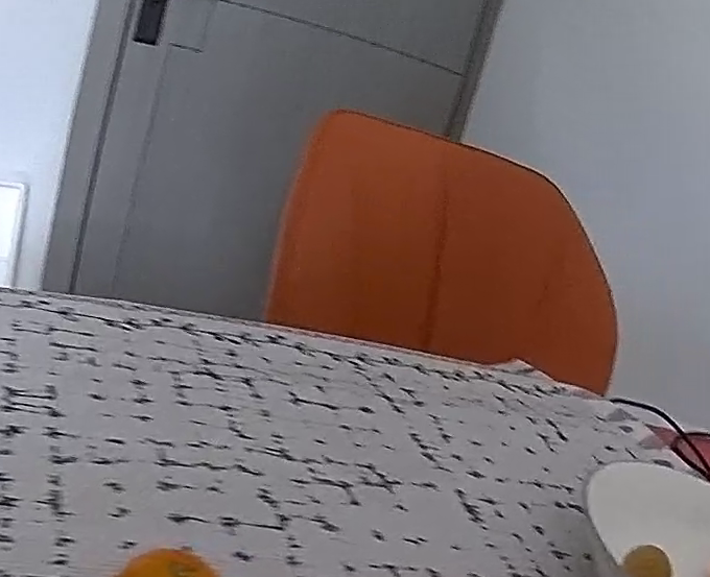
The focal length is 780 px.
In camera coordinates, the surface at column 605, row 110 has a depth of 1.40 meters.
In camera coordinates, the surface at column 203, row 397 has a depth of 0.38 meters.
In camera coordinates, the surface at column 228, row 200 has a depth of 1.70 meters.
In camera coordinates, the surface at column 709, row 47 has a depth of 1.18 meters.
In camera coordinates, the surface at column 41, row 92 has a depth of 1.48 meters.
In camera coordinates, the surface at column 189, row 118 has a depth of 1.61 meters.
